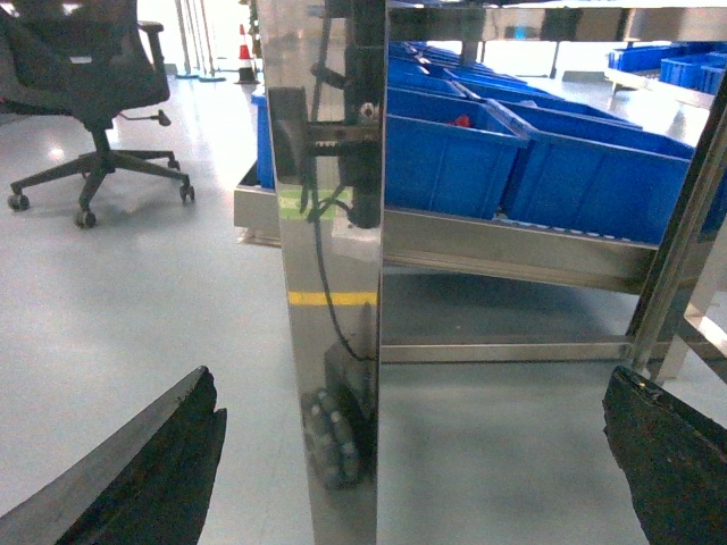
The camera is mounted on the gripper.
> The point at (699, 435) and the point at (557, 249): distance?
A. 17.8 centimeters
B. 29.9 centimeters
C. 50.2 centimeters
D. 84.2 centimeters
D. 84.2 centimeters
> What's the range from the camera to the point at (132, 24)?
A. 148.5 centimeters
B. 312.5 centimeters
A. 148.5 centimeters
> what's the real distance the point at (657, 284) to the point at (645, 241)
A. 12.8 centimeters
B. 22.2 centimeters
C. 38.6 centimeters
A. 12.8 centimeters
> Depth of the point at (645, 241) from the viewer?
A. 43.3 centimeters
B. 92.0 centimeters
B. 92.0 centimeters
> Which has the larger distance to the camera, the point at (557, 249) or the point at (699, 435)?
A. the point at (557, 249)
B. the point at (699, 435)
A. the point at (557, 249)
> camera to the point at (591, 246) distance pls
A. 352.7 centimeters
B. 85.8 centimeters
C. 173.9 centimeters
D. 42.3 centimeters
B. 85.8 centimeters
